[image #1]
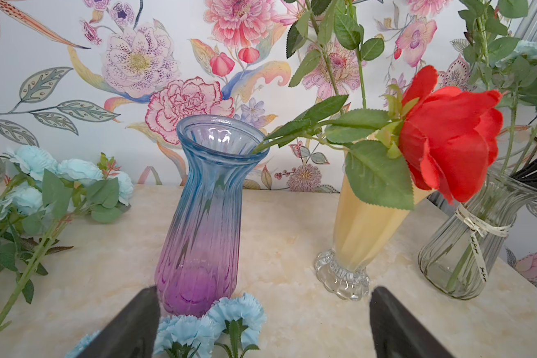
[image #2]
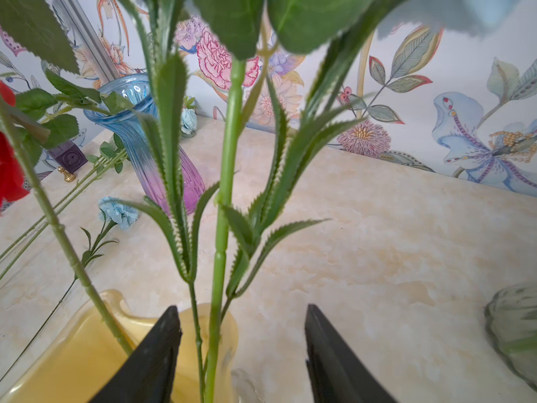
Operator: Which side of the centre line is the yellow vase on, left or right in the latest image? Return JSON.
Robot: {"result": "left"}
